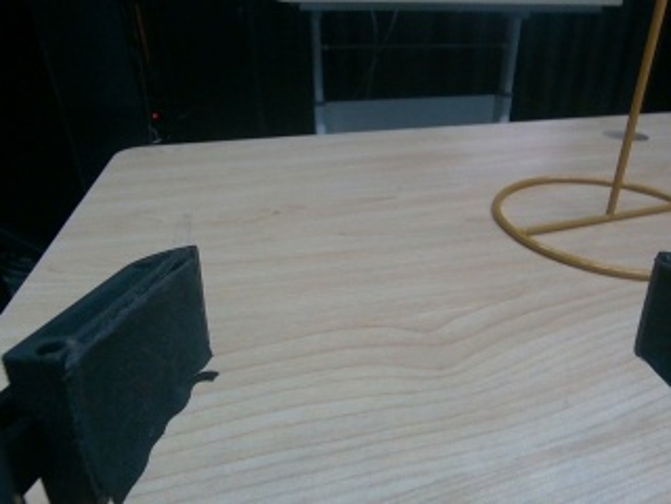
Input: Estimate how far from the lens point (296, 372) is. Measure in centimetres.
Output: 19.5 centimetres.
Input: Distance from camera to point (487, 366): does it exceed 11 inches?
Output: No.
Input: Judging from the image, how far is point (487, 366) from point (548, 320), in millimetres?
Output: 49 millimetres.
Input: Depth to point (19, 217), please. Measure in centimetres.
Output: 135.4 centimetres.
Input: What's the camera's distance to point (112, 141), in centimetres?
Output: 133.8 centimetres.
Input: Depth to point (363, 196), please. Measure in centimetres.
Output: 36.3 centimetres.
